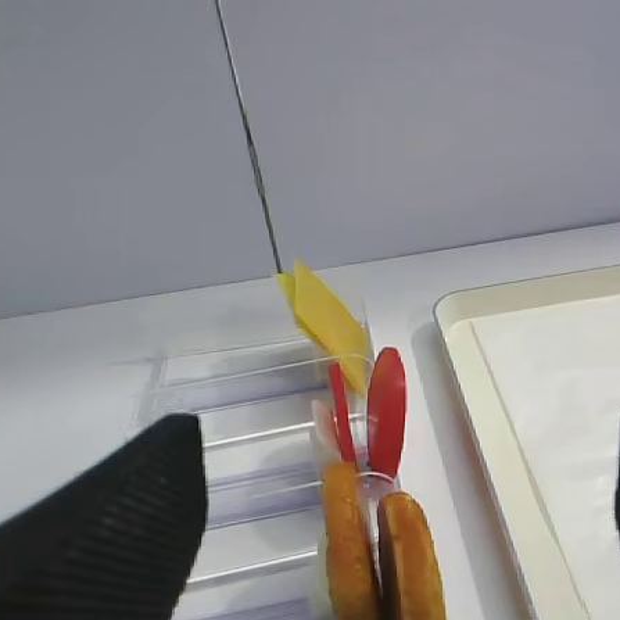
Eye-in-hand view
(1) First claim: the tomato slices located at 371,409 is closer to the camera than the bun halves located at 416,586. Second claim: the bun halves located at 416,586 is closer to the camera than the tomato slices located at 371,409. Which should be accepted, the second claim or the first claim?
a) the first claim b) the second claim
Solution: b
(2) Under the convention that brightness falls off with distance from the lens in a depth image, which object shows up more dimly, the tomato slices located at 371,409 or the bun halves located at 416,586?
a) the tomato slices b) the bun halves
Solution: a
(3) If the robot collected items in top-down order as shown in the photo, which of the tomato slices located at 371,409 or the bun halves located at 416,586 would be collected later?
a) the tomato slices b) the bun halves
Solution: b
